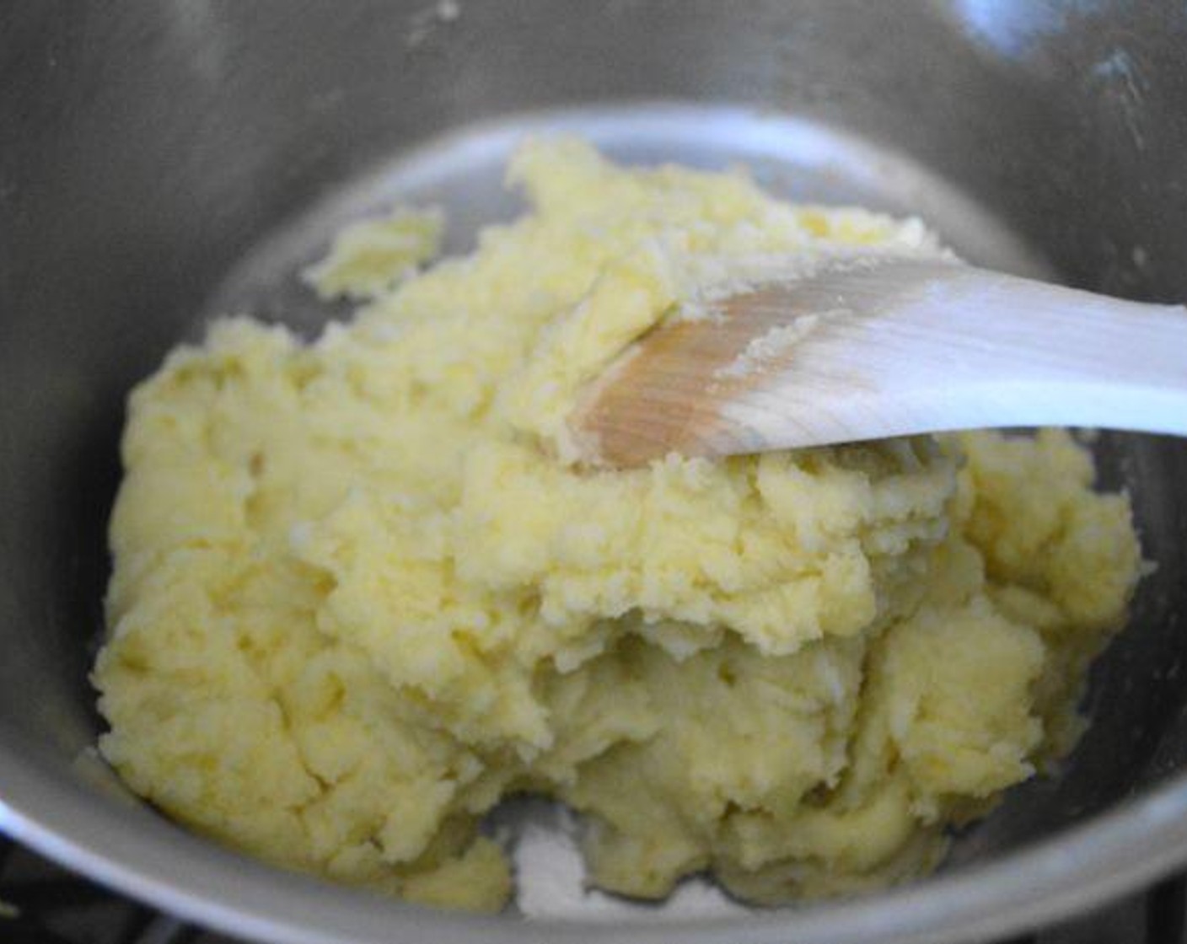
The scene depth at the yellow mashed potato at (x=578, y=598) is 301mm.
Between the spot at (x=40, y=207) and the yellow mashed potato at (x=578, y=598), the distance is 122mm.
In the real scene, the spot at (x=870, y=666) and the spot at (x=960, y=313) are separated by 69mm, point to point.
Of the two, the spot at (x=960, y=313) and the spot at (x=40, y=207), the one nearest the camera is the spot at (x=960, y=313).
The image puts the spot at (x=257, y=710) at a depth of 320mm.
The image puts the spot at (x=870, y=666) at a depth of 326mm.
